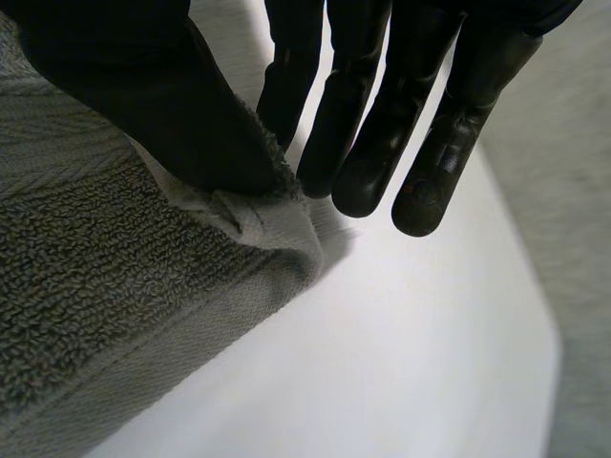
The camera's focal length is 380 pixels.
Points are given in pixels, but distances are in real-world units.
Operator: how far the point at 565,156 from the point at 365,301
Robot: around 45.8 cm
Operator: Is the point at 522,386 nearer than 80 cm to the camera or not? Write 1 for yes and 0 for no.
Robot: 1
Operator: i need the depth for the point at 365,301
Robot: around 24.7 cm
